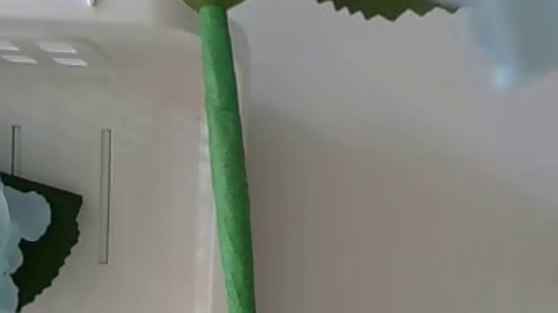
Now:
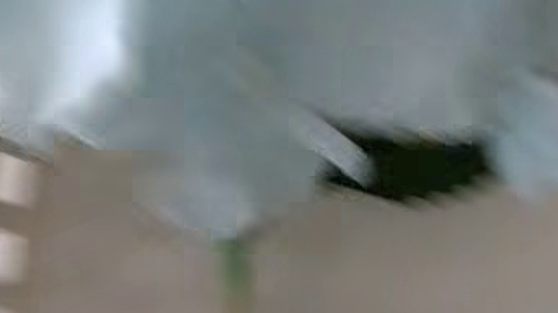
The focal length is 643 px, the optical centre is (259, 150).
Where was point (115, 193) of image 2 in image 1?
out of view
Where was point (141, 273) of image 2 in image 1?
out of view
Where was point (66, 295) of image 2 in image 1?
out of view
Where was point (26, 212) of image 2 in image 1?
out of view
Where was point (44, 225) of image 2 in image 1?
out of view
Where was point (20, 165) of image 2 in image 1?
out of view
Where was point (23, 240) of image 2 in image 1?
out of view
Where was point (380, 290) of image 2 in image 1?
out of view
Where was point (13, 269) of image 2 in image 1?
out of view
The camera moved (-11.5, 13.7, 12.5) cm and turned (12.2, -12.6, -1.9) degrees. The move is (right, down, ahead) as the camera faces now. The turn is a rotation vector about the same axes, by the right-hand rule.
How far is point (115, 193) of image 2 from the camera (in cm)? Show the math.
In image 1: out of view, so can't triangulate
Depth by eye ≈ 23.0 cm
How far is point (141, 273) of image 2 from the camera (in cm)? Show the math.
In image 1: out of view, so can't triangulate
Depth by eye ≈ 22.5 cm
